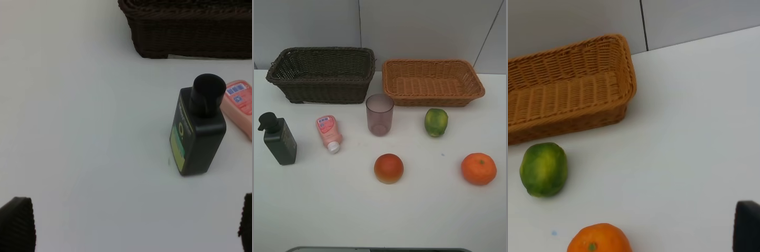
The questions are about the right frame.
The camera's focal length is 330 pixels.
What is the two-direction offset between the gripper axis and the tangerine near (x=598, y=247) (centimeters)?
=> Left 0.8 cm, down 13.9 cm.
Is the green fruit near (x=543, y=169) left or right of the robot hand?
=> Left.
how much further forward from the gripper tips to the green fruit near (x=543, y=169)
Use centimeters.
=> 25.8 cm.
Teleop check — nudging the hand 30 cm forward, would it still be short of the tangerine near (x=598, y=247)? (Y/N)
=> N.
